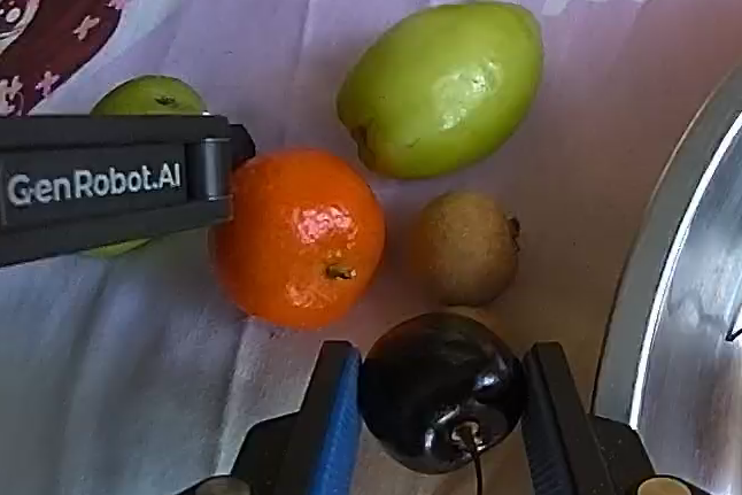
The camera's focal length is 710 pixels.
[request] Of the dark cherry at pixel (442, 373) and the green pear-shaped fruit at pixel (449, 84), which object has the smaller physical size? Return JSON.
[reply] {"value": "dark cherry"}
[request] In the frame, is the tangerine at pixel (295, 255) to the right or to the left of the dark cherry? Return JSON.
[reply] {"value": "left"}
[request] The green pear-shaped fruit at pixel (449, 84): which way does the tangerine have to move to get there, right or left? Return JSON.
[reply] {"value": "right"}
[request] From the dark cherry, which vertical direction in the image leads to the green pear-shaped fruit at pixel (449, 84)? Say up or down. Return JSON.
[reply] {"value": "up"}
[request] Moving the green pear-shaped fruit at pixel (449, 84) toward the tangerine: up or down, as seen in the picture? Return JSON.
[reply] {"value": "down"}
